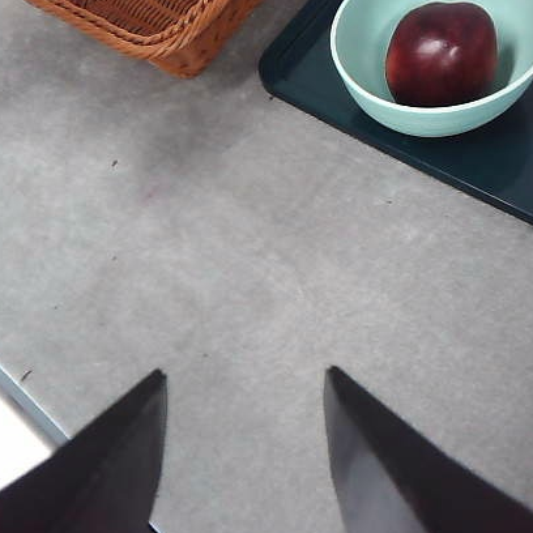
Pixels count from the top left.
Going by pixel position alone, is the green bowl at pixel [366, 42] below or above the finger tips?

The green bowl at pixel [366, 42] appears above the finger tips in the picture.

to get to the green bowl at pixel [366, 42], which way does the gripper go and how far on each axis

Move the gripper 77 mm right, 57 mm up and 288 mm forward.

